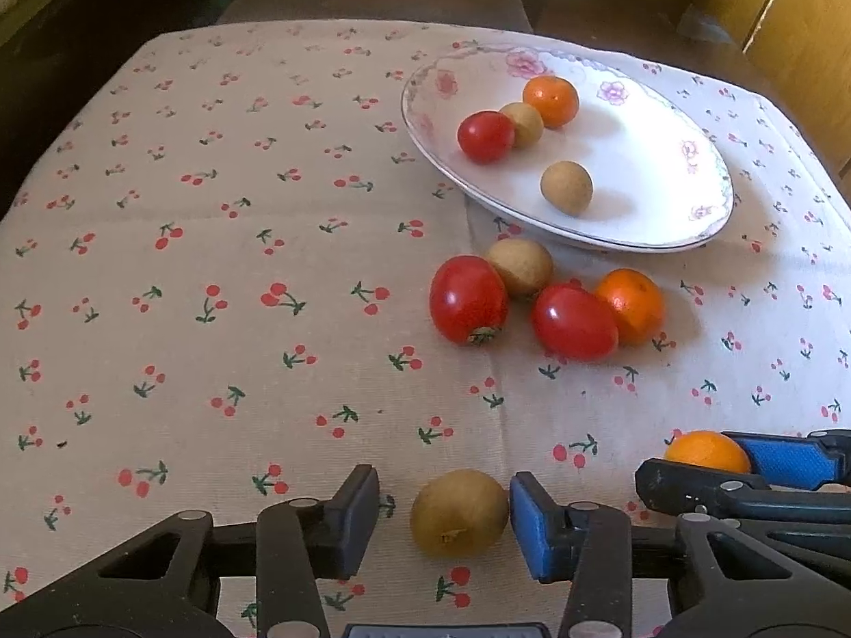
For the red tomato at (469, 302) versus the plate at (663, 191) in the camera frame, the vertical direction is down.
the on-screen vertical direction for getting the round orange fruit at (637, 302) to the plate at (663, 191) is up
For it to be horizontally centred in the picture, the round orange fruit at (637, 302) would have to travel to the left.
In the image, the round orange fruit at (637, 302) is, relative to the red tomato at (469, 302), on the right.
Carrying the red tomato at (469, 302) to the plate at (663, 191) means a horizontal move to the right in the frame.
